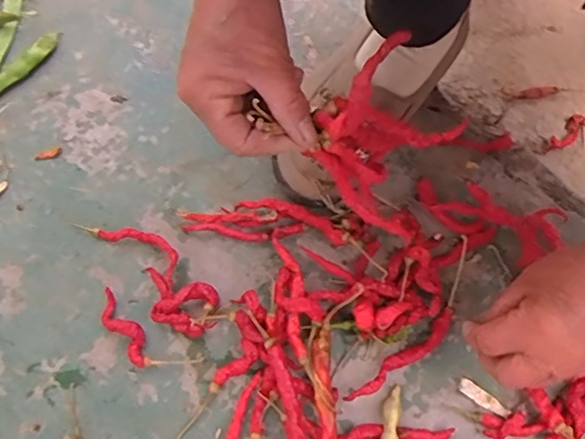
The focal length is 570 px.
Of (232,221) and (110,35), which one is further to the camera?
(110,35)

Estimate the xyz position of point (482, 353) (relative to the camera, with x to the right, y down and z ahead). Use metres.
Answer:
(0.119, 0.084, 0.354)

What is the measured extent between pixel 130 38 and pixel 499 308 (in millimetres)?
383

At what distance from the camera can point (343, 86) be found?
456 mm

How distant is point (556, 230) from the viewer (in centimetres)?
44.6

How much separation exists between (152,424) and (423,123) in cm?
31.8

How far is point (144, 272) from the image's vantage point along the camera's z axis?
0.447 meters

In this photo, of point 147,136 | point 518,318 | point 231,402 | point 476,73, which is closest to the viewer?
point 518,318

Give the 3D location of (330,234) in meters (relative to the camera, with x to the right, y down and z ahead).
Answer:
(0.029, 0.011, 0.443)

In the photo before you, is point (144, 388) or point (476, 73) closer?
point (144, 388)

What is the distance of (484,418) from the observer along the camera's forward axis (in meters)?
0.413

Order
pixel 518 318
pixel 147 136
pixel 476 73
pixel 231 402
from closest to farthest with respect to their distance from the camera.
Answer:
pixel 518 318, pixel 231 402, pixel 147 136, pixel 476 73

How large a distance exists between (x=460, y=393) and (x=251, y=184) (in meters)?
0.228

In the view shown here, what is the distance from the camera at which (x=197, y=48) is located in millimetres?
297

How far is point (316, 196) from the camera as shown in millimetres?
442

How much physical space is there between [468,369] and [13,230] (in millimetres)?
373

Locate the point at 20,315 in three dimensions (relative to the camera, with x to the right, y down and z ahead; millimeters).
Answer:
(-209, 74, 439)

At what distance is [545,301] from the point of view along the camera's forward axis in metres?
0.326

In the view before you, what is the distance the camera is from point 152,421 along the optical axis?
416 millimetres

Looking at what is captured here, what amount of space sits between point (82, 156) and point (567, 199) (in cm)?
40.7

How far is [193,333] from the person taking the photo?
42.6cm

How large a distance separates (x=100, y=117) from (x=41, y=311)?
0.169 metres
